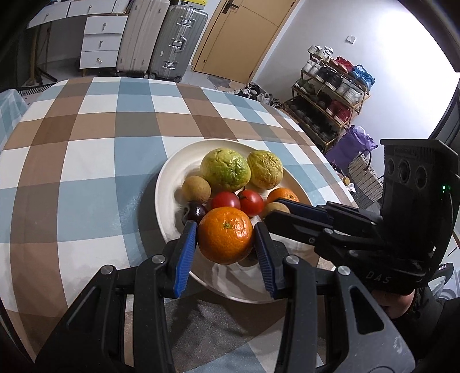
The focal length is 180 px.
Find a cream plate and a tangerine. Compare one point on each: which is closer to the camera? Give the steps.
Cream plate: at (172, 172), depth: about 17.3 cm
Tangerine: at (225, 234), depth: about 10.8 cm
Comparison: 10.8 < 17.3
Closer to the camera: tangerine
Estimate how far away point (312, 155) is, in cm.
42.5
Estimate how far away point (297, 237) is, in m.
0.119
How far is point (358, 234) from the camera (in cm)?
13.2
